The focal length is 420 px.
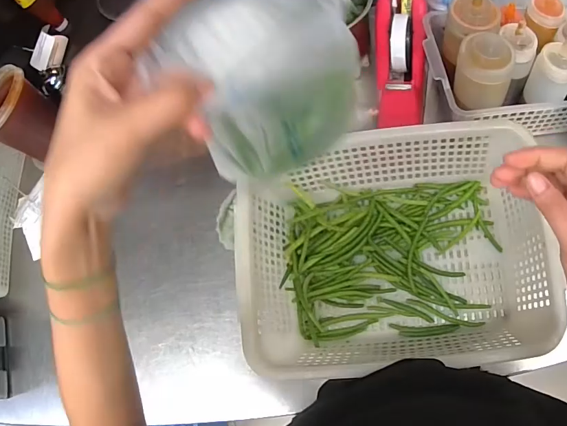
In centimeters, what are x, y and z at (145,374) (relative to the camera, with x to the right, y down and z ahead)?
(-21.9, 23.4, 58.6)

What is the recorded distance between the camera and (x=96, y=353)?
0.829 feet

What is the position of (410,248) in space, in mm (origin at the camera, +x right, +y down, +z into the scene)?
(157, 43, 506)

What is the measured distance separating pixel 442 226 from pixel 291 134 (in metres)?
0.307

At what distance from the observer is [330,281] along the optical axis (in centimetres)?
52.7

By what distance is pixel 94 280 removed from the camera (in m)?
0.234

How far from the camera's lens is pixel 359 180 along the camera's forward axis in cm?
54.7

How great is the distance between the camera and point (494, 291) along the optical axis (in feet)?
1.546

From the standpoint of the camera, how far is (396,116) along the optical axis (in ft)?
1.717

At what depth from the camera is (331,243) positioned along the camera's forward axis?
0.525 meters

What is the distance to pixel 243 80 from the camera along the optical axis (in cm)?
24.7

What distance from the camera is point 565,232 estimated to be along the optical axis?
0.217 meters

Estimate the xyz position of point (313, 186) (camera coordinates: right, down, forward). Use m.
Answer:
(0.039, -0.034, 0.552)
